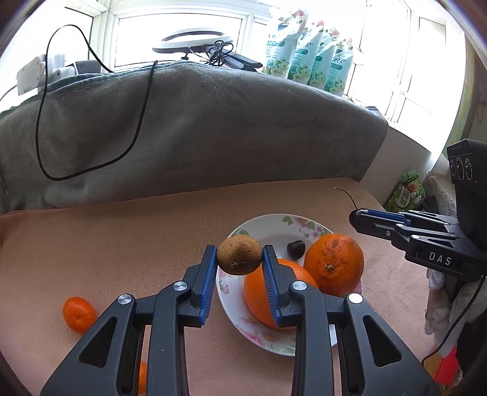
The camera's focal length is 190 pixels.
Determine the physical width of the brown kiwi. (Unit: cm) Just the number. 2.8
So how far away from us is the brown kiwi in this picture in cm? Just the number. 10.6
